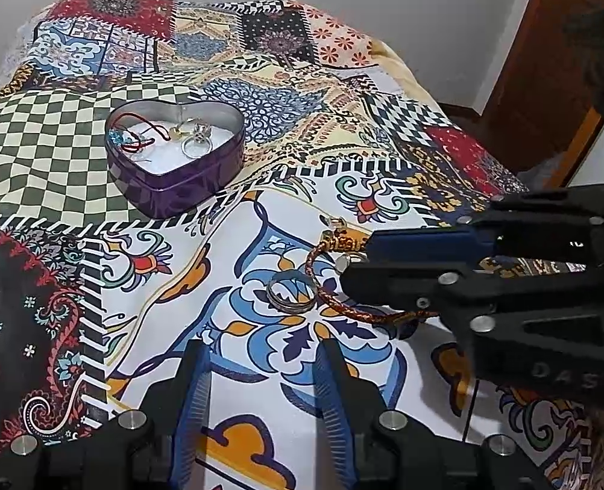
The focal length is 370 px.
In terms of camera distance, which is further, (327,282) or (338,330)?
(327,282)

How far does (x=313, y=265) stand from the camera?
176 millimetres

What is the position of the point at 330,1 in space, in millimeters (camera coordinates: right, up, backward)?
(150, 1059, -1360)

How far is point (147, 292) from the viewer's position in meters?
0.168

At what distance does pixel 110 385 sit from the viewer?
131 mm

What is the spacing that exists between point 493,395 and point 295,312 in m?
0.091

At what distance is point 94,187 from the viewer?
0.225 meters

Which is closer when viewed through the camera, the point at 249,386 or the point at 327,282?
the point at 249,386

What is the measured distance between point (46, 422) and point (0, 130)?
0.235 meters

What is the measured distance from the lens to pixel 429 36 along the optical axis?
1639mm

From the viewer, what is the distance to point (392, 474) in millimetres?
64

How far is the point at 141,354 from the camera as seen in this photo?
13.8 centimetres

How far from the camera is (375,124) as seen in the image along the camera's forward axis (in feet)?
1.051

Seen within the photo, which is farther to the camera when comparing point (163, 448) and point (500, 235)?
point (500, 235)

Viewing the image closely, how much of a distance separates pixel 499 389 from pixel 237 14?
0.809 metres

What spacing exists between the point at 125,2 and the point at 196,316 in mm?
741

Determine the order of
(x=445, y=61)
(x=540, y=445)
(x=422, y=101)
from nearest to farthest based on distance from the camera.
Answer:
(x=540, y=445) → (x=422, y=101) → (x=445, y=61)

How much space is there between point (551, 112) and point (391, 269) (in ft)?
6.458

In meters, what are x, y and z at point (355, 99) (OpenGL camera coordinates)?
(0.055, 0.144, -0.347)

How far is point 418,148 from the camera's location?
35.6 cm

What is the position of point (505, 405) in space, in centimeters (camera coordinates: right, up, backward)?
(8.4, -6.3, -12.3)

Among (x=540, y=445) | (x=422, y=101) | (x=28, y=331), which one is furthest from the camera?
(x=422, y=101)

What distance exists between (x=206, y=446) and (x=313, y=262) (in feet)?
0.323
